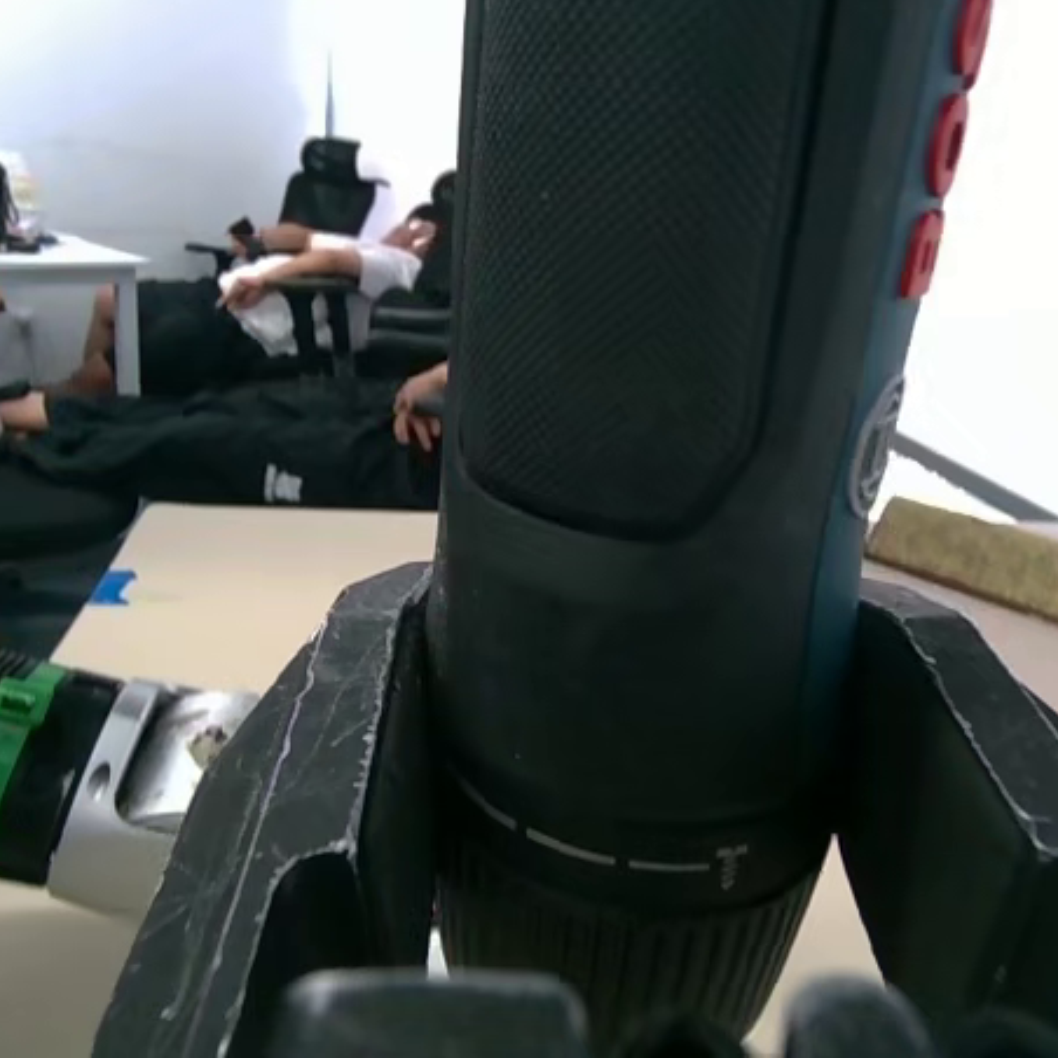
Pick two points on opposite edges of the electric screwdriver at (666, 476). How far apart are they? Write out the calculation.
Physical size ≈ 3.2 cm
Edges: (447, 463), (877, 490)
Size in the image = sqrt((877 - 447)^2 + (490 - 463)^2) = 431 px
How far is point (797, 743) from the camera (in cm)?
7.2
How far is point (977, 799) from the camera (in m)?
0.06
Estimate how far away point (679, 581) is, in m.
0.06
